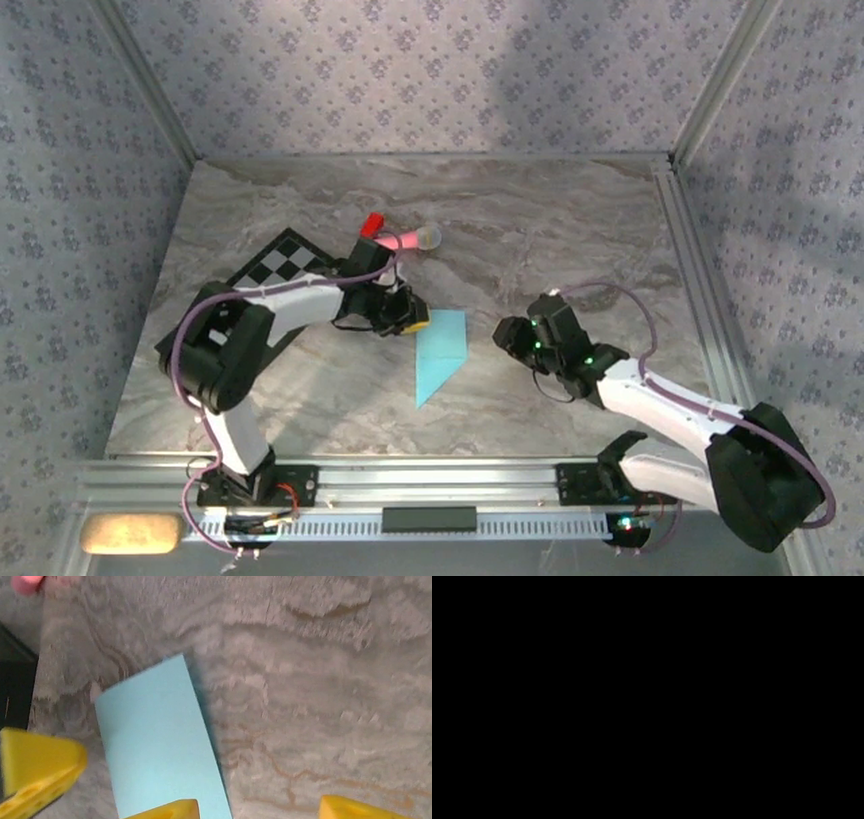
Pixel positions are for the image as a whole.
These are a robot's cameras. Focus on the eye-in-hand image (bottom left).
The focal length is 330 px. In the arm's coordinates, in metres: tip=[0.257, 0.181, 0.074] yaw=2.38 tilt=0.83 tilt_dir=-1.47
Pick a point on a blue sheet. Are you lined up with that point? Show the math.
Blue sheet: at (158, 739)
Going straight down, the gripper lands at: (348, 777)
Offset right in the image ≈ -0.129 m
Offset up in the image ≈ 0.011 m
Image right, in the arm's axes = (cos(yaw), sin(yaw)) = (cos(2.38), sin(2.38)) = (-0.724, 0.690)
Image up, in the arm's axes = (-sin(yaw), cos(yaw)) = (-0.690, -0.724)
Move = offset right × image right + offset up × image up = -0.129 × (-0.724, 0.690) + 0.011 × (-0.690, -0.724) = (0.086, -0.097) m
Goal = tip + move = (0.257, 0.181) + (0.086, -0.097) = (0.343, 0.084) m
Length of the move = √(0.086² + (-0.097)²) = 0.130 m
Lined up (within 0.02 m)? 0.130 ≥ 0.02, so no
